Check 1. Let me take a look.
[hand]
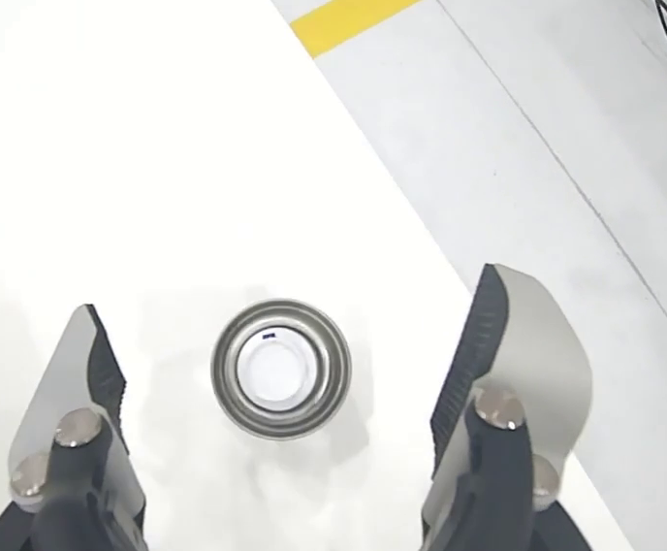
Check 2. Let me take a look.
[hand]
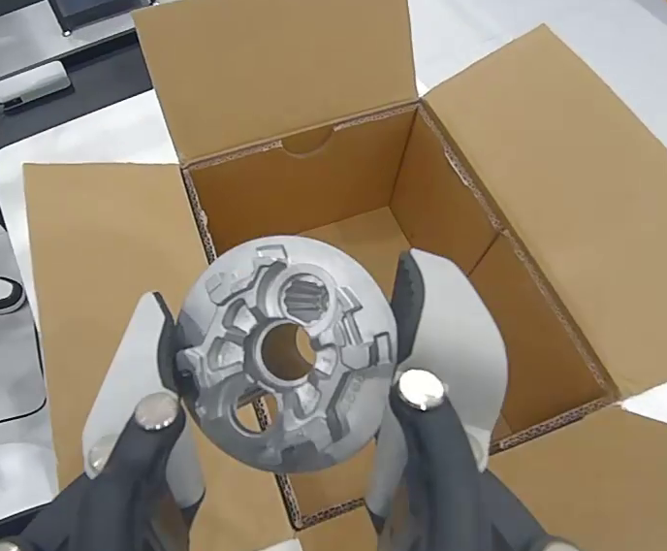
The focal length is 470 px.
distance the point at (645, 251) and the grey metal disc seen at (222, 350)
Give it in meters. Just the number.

0.34

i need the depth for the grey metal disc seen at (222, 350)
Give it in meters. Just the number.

0.11

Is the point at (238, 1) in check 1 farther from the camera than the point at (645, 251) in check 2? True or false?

false

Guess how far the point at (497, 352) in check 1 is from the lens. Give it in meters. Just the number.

0.09

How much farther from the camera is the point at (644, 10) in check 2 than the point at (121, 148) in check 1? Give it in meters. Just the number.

1.62

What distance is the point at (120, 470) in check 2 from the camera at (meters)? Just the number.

0.07

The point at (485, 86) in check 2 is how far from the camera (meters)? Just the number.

0.42

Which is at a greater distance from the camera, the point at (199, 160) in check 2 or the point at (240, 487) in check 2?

point at (199, 160) in check 2

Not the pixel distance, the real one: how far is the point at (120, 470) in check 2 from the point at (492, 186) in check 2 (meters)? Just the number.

0.37

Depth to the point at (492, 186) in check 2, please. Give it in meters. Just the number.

0.39

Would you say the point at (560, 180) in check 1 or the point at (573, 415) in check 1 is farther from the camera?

point at (560, 180) in check 1

